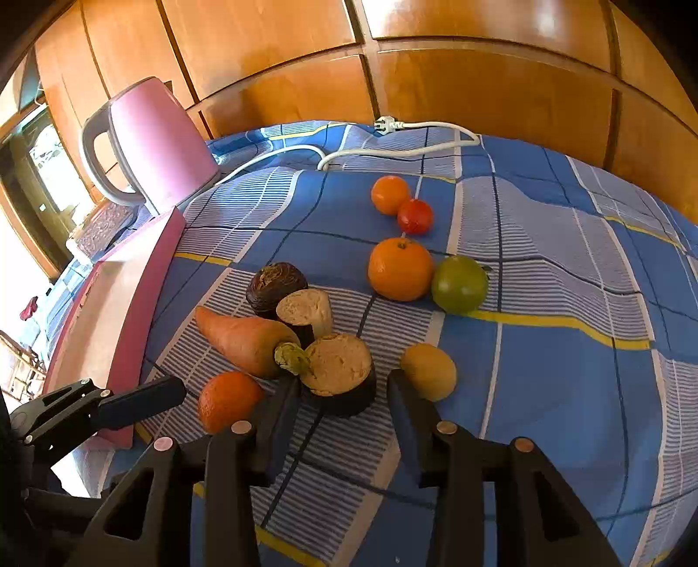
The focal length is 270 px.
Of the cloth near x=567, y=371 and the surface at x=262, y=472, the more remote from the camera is the cloth near x=567, y=371.
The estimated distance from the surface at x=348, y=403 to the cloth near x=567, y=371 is 120 mm.
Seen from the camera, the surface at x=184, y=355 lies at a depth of 164 mm.
